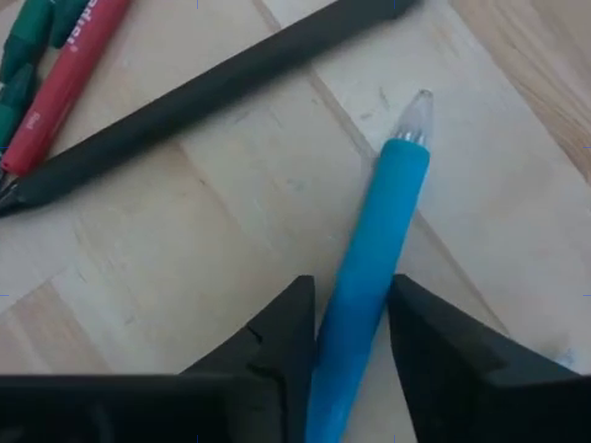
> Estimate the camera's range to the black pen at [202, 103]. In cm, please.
10.0 cm
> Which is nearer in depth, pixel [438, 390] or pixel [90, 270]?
pixel [438, 390]
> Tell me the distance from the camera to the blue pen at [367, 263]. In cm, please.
9.2 cm
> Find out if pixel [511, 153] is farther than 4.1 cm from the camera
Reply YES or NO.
YES
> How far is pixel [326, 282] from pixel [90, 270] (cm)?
5.8 cm
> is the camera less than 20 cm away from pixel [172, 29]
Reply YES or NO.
YES
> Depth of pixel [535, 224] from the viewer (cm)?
9.6 cm
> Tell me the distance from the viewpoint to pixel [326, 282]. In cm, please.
9.7 cm
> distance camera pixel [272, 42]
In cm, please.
9.9 cm
